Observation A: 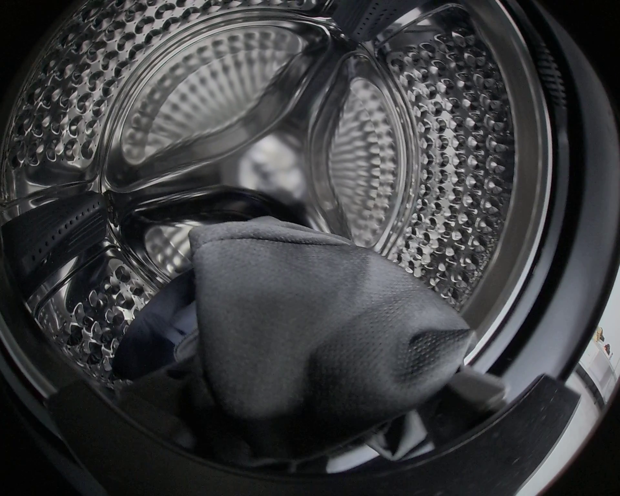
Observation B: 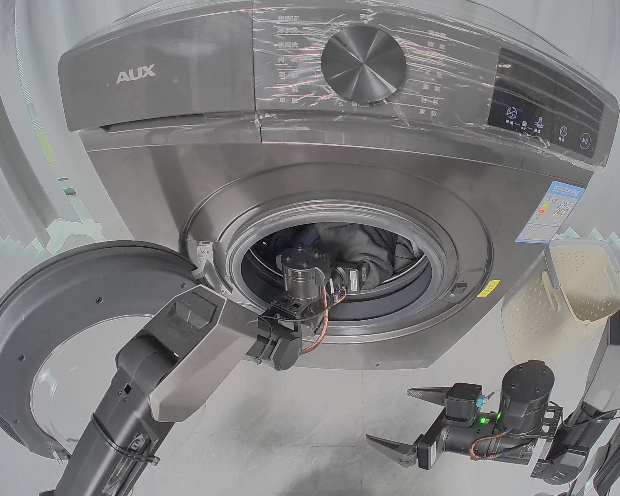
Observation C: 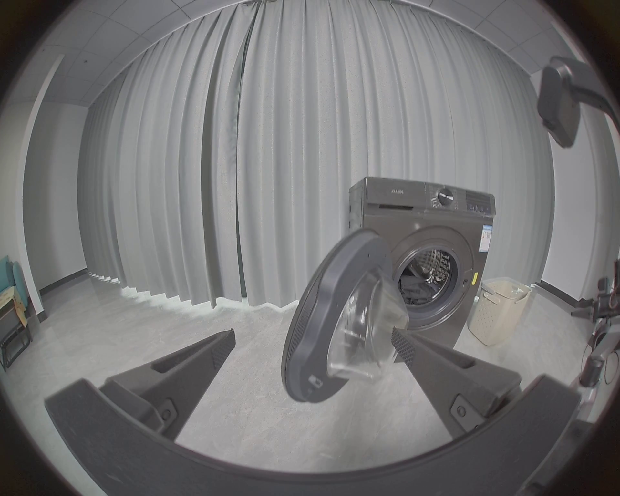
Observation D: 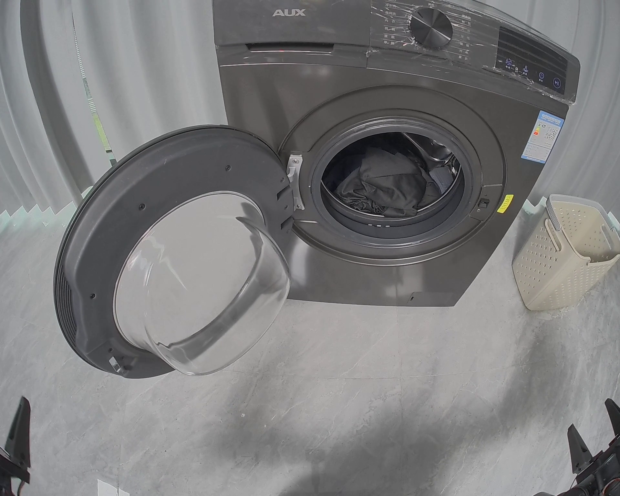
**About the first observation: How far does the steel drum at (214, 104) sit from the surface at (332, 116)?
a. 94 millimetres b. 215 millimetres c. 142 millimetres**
c.

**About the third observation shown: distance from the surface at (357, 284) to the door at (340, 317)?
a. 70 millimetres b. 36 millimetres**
a.

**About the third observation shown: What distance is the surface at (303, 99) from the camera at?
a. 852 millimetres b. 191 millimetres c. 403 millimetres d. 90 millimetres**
a.

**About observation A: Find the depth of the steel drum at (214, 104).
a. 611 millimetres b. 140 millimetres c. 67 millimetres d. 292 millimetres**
b.

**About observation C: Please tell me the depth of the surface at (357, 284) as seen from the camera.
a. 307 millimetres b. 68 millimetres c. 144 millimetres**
a.

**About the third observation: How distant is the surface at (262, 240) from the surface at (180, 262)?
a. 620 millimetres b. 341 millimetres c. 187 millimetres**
a.

